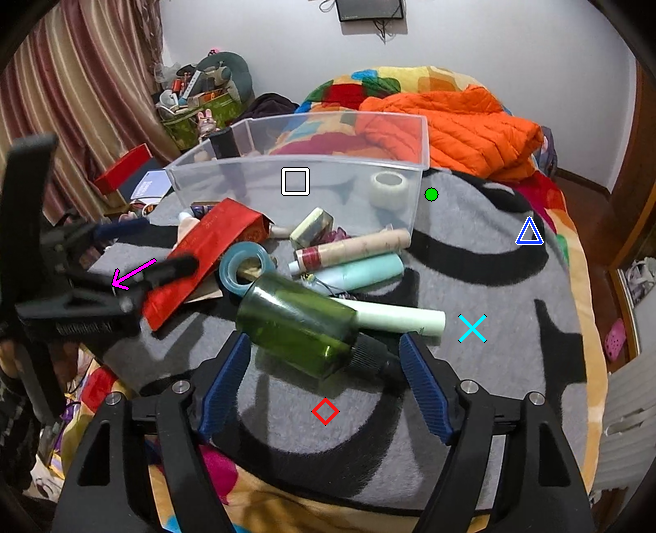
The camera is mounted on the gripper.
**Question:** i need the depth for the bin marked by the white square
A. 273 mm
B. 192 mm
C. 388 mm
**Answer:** B

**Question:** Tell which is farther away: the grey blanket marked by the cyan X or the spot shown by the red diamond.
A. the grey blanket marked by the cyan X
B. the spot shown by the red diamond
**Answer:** A

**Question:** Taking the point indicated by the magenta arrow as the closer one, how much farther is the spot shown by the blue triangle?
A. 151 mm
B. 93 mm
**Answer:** B

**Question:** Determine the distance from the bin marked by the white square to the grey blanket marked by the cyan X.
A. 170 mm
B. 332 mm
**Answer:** A

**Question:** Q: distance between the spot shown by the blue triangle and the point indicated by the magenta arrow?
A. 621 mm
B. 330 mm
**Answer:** B

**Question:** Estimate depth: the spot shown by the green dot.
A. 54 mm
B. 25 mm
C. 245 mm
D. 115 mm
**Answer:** C

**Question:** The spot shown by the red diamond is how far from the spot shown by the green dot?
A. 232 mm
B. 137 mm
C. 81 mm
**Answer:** A

